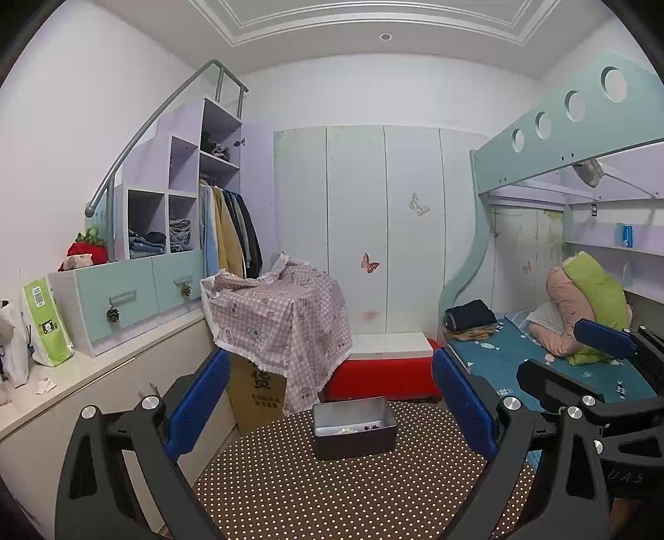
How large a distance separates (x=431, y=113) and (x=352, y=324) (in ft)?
5.428

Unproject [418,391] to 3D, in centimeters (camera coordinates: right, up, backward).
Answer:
(53.4, -70.5, -144.4)

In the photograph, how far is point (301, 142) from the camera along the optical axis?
1.637 metres

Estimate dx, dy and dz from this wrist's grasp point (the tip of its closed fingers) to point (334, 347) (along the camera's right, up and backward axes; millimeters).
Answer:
(11, -362, -1330)

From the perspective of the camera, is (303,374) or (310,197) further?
(310,197)

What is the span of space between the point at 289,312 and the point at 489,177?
4.549 feet

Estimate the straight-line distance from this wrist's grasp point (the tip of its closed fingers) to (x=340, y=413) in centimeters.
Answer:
40.5

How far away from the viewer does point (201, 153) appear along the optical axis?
117.1 cm

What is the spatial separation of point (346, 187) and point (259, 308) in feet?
3.402

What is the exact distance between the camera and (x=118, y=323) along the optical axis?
675 millimetres

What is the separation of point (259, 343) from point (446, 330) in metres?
1.163

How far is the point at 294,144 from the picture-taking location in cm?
164.3

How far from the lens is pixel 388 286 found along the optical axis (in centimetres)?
173.0

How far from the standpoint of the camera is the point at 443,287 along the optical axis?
5.473 ft

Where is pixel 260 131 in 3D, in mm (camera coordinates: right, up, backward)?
(-522, 1059, -1585)

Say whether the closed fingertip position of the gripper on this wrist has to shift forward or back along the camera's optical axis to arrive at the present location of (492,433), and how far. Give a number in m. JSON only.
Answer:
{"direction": "back", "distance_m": 0.070}

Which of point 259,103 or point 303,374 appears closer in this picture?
point 303,374

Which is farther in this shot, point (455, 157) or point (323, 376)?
point (455, 157)

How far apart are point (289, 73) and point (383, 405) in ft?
7.284

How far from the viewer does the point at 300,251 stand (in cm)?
175.9

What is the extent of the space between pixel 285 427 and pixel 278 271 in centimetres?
124.1

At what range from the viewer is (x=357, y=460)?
0.374 m

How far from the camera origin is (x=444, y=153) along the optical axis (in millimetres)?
1515

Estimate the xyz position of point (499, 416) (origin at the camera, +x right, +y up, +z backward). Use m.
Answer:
(0.055, -0.045, -0.063)

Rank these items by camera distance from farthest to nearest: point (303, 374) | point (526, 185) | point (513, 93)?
point (513, 93) > point (526, 185) > point (303, 374)

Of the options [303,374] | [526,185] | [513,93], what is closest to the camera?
[303,374]

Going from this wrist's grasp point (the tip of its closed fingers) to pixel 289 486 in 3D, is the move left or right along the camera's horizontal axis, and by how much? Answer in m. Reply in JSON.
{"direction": "left", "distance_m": 0.070}
